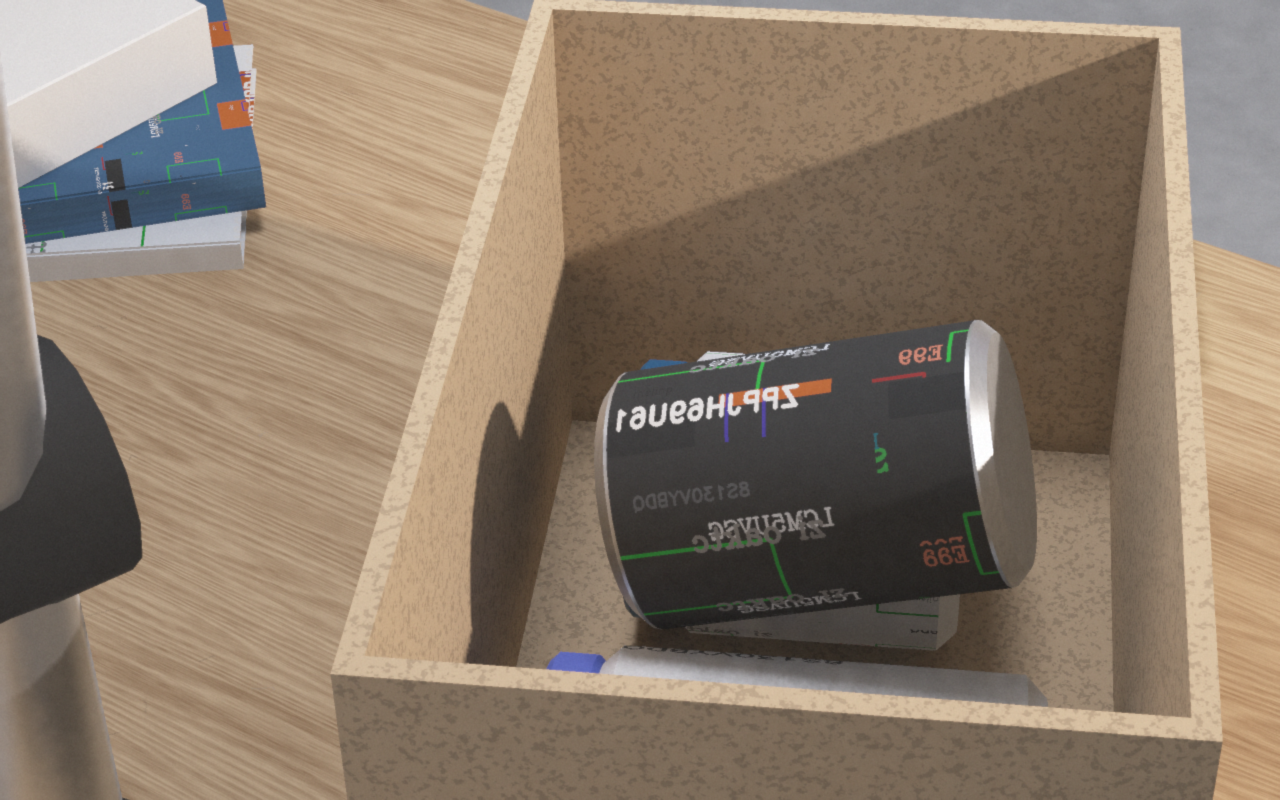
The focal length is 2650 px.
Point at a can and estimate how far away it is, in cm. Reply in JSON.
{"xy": [817, 477], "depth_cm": 70.4}
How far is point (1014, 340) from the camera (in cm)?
88.7
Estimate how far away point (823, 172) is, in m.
0.854
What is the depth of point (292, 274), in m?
1.009
